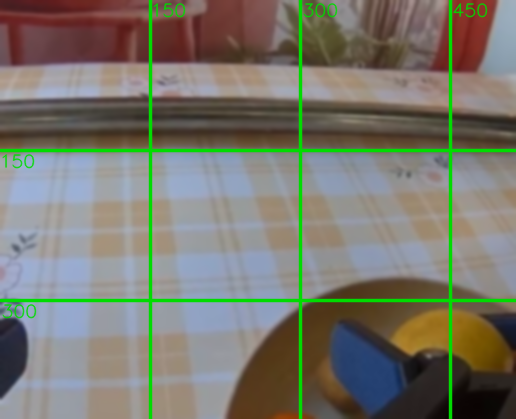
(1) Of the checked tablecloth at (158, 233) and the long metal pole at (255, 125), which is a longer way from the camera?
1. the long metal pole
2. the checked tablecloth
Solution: 1
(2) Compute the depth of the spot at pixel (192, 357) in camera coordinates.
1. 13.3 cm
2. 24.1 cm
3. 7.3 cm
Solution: 2
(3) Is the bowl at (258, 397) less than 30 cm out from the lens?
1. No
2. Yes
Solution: 2
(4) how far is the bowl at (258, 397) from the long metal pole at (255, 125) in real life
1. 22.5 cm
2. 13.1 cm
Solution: 1
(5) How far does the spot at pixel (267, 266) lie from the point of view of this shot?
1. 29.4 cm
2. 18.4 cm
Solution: 1
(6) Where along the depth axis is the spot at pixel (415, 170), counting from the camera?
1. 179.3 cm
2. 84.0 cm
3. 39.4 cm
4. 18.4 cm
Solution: 3
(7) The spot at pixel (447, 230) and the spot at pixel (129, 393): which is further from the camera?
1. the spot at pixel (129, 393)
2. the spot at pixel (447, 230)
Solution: 2
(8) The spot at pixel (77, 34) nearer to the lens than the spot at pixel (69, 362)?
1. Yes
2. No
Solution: 2
